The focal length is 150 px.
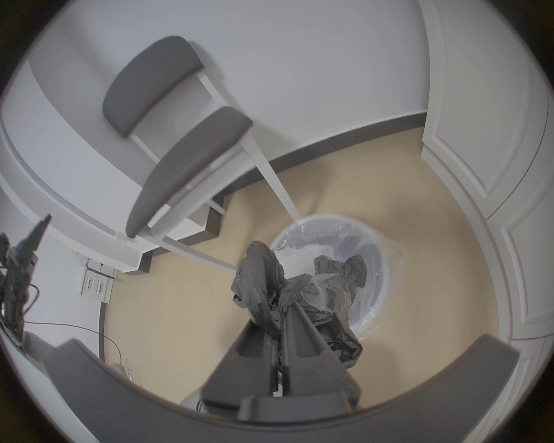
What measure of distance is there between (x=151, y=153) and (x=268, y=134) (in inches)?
19.70

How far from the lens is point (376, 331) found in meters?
0.315

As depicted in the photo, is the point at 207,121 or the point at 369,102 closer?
the point at 207,121

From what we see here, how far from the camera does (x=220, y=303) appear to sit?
22.30 inches

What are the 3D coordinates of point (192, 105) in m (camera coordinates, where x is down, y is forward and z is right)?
(-0.462, 0.440, -0.331)

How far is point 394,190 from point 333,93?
1.509 feet

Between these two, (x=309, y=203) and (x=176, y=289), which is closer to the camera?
(x=309, y=203)

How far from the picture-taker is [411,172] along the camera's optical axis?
47.3 cm

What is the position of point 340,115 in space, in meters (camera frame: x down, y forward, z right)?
(-0.479, 0.543, 0.283)

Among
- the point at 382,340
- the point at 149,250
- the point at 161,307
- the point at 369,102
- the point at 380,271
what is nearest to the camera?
the point at 380,271

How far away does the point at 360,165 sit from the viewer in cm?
59.8

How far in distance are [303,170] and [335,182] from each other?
0.194m

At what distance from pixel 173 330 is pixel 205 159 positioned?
91.0cm

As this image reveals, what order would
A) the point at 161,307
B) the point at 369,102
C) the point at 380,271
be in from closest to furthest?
1. the point at 380,271
2. the point at 369,102
3. the point at 161,307

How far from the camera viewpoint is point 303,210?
0.616m

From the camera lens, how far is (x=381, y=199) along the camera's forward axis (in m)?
0.488

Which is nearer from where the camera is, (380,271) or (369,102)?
(380,271)

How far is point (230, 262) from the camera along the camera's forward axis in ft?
2.112

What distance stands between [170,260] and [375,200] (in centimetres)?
121.5

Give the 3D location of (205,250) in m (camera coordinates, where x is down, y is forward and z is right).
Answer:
(0.148, 0.758, -0.387)

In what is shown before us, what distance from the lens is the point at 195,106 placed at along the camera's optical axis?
448 millimetres

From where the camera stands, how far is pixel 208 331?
525 millimetres

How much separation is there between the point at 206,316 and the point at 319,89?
1.067m
